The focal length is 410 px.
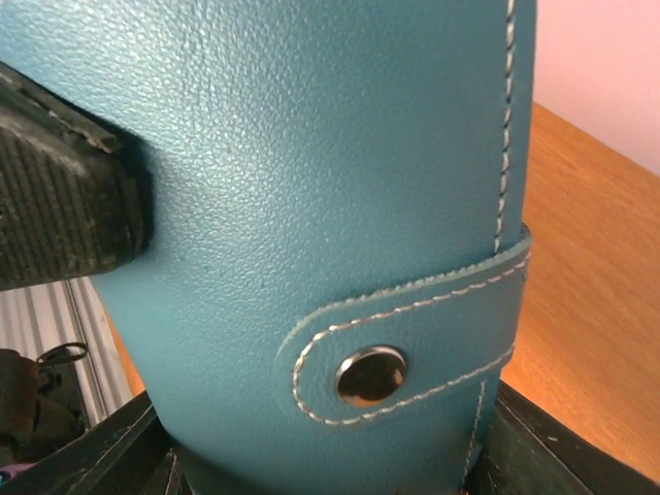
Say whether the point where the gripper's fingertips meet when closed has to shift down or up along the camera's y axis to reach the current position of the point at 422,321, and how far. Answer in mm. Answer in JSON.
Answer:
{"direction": "up", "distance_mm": 23}

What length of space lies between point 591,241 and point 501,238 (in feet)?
1.705

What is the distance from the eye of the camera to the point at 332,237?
53mm

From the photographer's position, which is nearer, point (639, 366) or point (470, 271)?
point (470, 271)

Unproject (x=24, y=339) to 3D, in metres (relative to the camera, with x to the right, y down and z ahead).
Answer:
(-0.385, 0.121, 0.510)

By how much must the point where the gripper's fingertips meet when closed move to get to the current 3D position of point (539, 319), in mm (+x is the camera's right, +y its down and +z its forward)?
(234, 49, 350)

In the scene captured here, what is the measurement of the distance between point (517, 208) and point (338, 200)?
29 millimetres

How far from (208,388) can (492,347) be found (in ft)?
0.151

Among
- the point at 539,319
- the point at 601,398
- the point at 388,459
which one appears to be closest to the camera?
the point at 388,459

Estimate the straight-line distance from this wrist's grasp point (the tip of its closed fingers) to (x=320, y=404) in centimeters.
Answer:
3.7

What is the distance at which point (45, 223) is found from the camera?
45 millimetres

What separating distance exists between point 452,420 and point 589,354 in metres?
0.435

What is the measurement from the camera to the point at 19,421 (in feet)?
1.102

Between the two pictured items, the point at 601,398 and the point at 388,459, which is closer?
the point at 388,459

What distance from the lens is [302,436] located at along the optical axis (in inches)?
2.54

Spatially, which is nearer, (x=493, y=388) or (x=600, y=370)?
(x=493, y=388)

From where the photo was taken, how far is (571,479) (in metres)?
0.052

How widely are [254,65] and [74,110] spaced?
21 mm

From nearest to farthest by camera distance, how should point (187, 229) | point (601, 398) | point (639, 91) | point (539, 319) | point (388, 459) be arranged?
point (187, 229)
point (388, 459)
point (601, 398)
point (539, 319)
point (639, 91)

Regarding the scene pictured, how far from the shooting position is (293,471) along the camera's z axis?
0.068m

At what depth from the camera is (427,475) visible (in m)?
0.077

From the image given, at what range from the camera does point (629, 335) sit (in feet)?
1.389

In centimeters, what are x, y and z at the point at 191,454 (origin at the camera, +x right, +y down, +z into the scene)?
(-2.4, 3.8, 7.2)

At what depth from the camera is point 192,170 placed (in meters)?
0.047

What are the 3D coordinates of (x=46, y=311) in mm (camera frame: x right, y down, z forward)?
(-370, 89, 530)

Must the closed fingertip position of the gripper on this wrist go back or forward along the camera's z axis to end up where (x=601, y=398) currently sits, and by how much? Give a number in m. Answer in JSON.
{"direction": "forward", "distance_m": 0.299}

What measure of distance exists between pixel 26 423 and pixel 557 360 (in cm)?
50.3
